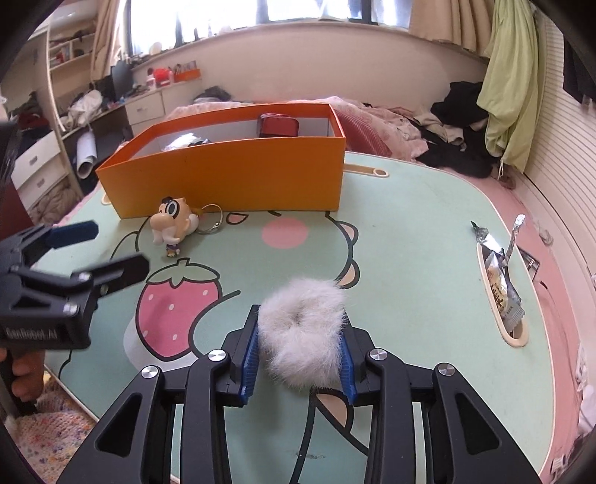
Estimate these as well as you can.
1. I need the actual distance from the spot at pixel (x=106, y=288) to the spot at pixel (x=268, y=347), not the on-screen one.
Around 90 mm.
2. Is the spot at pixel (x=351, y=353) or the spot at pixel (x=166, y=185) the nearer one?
The spot at pixel (x=351, y=353).
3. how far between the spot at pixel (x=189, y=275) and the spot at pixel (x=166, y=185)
Around 90 mm.
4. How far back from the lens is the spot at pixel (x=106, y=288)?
Around 88 mm.
